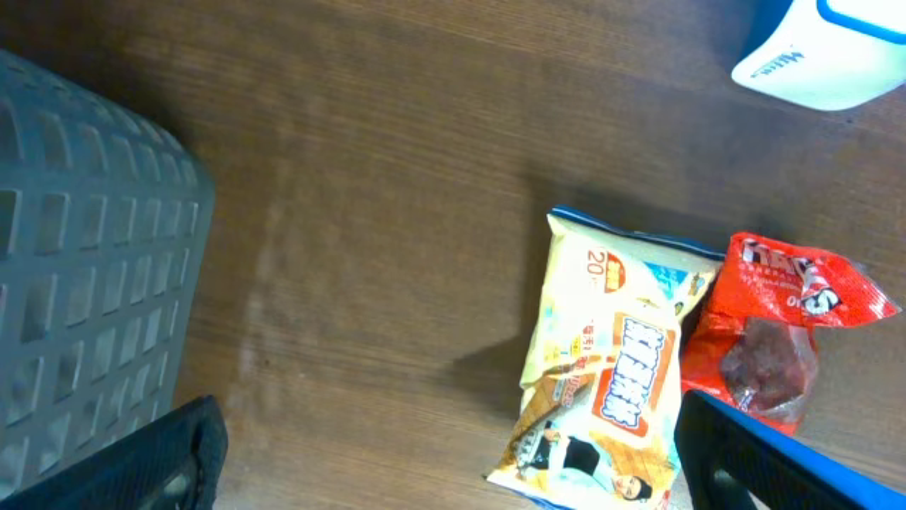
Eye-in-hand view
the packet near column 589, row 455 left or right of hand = right
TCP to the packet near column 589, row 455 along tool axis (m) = 0.151
